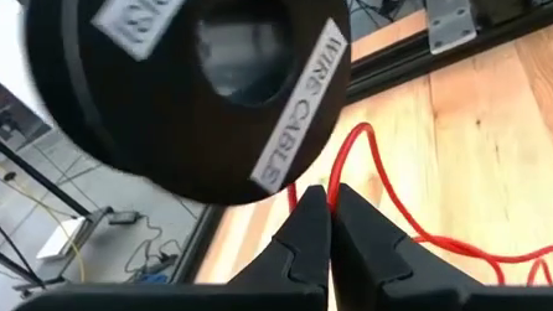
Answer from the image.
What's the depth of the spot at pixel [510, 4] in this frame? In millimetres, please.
about 385 millimetres
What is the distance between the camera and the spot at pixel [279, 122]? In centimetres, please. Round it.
about 8 centimetres
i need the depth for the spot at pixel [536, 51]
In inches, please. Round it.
about 14 inches
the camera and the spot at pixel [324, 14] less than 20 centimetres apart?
yep
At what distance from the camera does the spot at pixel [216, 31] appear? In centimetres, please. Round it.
about 7 centimetres
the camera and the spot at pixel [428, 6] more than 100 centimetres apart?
nope
